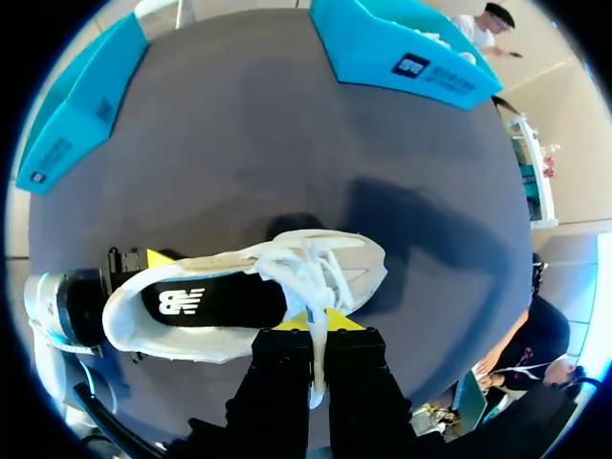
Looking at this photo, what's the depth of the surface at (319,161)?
Approximately 24.4 cm

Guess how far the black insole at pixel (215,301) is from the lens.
Approximately 17.5 cm

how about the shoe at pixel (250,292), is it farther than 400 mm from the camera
No

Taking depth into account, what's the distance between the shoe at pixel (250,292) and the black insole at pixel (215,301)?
Approximately 3.9 cm

